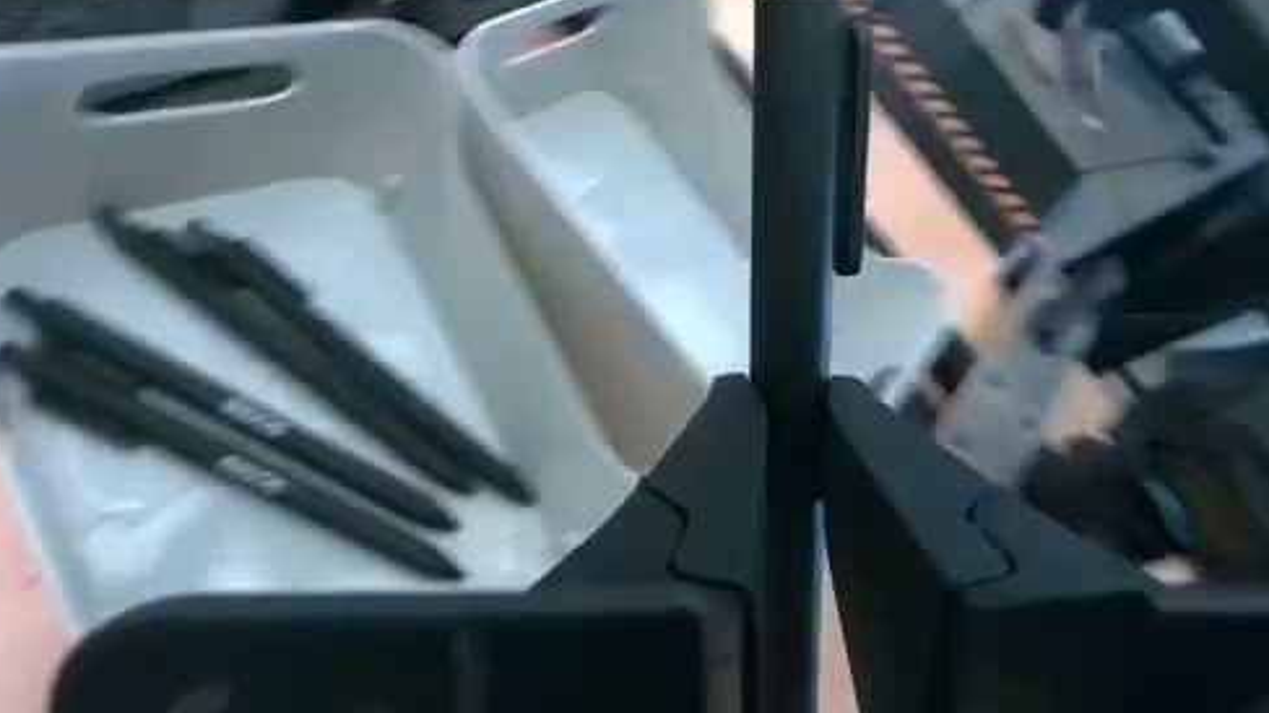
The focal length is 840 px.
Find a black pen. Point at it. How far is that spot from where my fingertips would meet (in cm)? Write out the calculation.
Where the fingertips would meet: at (791, 423), depth ≈ 11.0 cm
Black pen: at (68, 329), depth ≈ 24.2 cm
Ahead = object depth - fingertip depth = 24.2 - 11.0 = 13.2 cm
Right of the fingertips ≈ -19.7 cm
Down from the fingertips ≈ -0.4 cm
Total distance = √(ahead² + right² + down²) = √(13.2² + (-19.7)² + (-0.4)²) = 23.7 cm
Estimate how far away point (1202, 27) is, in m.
0.70
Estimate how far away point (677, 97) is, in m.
0.40
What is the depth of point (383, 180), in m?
0.30
